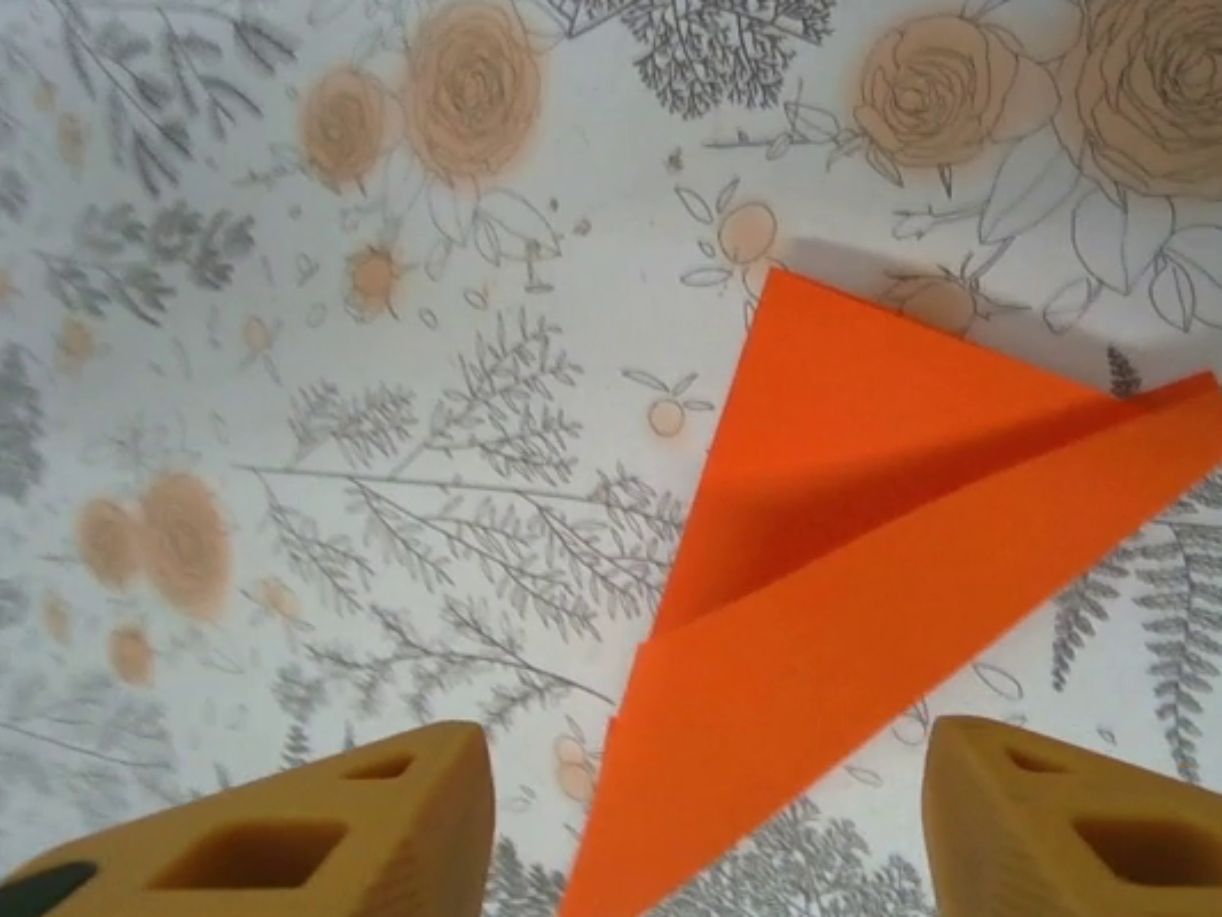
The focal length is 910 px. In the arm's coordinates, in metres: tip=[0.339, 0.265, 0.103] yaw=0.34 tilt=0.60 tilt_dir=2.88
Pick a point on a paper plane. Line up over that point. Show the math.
Paper plane: at (886, 588)
Going straight down, the gripper lands at: (930, 570)
Gap right in the image ≈ -0.009 m
Gap up in the image ≈ -0.004 m
Image right, in the arm's axes = (cos(yaw), sin(yaw)) = (cos(0.34), sin(0.34)) = (0.943, 0.333)
Image up, in the arm's axes = (-sin(yaw), cos(yaw)) = (-0.333, 0.943)
Move = gap right * image right + gap up * image up = -0.009 * (0.943, 0.333) + (-0.004) * (-0.333, 0.943) = (-0.007, -0.007) m
Target = tip + move = (0.339, 0.265) + (-0.007, -0.007) = (0.332, 0.258) m
Length of the move = sqrt((-0.007)^2 + (-0.007)^2) = 0.010 m
Lined up before moving (within 0.02 m)? 0.010 < 0.02, so yes
